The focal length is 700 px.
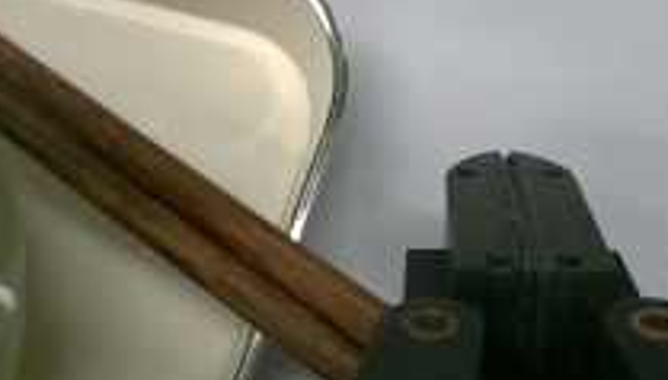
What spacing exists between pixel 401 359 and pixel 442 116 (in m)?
0.075

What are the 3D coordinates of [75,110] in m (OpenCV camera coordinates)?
(-0.035, -0.011, 0.103)

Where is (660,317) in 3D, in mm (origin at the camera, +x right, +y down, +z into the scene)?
(33, 13, 66)

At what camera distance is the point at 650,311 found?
0.066 metres

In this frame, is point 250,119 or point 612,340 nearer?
point 612,340

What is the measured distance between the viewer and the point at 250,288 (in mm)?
94

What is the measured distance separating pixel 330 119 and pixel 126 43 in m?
0.053

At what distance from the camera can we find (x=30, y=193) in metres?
0.137

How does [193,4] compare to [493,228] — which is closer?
[493,228]

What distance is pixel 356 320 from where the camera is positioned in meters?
0.088

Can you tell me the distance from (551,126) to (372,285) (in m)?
0.045

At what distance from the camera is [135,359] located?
0.125 m

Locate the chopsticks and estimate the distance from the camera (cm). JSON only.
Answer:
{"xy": [123, 186], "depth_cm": 10.2}

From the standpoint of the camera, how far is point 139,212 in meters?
0.100

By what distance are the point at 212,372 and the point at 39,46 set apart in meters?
0.074

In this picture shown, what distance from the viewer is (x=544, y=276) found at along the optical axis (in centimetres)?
7.4

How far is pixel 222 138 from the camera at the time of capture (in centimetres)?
13.6

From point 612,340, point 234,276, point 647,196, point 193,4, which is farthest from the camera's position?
point 193,4
